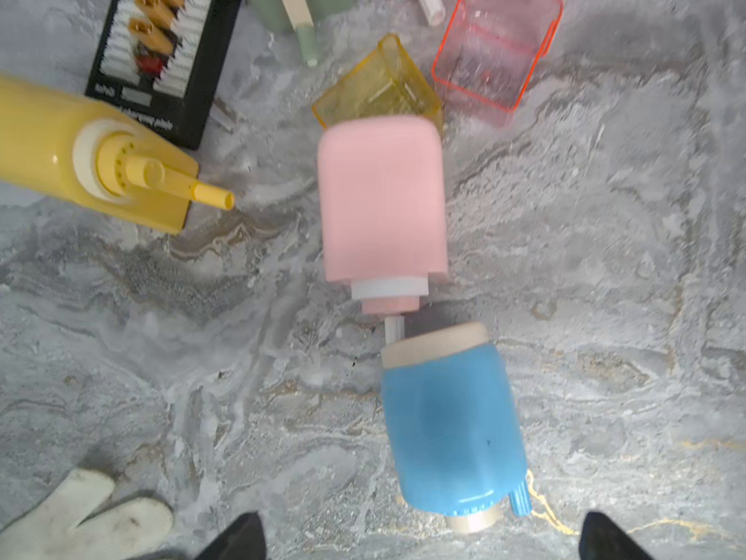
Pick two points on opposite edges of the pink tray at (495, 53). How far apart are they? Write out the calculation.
Physical span ≈ 5.8 cm
Opposite edges: (448, 28), (537, 64)
Span in pixels = sqrt((537 - 448)^2 + (64 - 28)^2) = 96 px
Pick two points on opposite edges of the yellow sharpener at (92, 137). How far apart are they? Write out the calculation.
Physical span ≈ 4.5 cm
Opposite edges: (71, 202), (104, 102)
Span in pixels = sqrt((104 - 71)^2 + (202 - 102)^2) = 105 px
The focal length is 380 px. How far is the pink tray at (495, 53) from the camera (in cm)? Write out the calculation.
Distance = focal length * physical span / span in pixels = 380 * 5.8 / 96 = 23.0 cm
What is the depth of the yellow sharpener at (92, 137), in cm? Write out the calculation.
Distance = focal length * physical span / span in pixels = 380 * 4.5 / 105 = 16.3 cm
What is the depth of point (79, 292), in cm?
25.2
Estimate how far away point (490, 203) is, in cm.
23.0
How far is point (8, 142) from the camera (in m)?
0.165
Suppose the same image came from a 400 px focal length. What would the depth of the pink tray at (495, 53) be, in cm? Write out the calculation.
Distance = focal length * physical span / span in pixels = 400 * 5.8 / 96 = 24.2 cm
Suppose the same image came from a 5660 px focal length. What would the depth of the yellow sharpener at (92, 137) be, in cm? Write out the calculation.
Distance = focal length * physical span / span in pixels = 5660 * 4.5 / 105 = 242.6 cm
